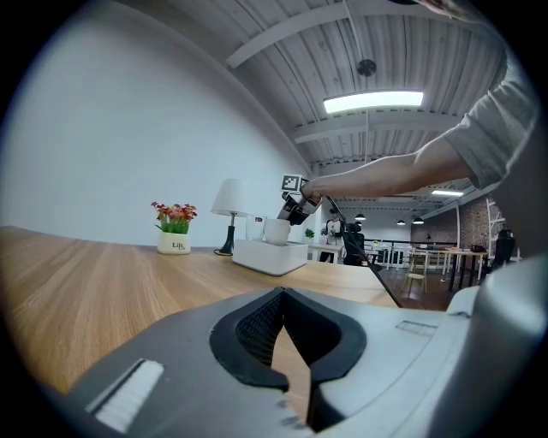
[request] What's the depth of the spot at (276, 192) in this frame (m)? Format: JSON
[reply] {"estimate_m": 1.98}
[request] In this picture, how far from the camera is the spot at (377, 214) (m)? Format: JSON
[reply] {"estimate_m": 3.55}
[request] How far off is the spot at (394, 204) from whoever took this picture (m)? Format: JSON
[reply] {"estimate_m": 3.28}
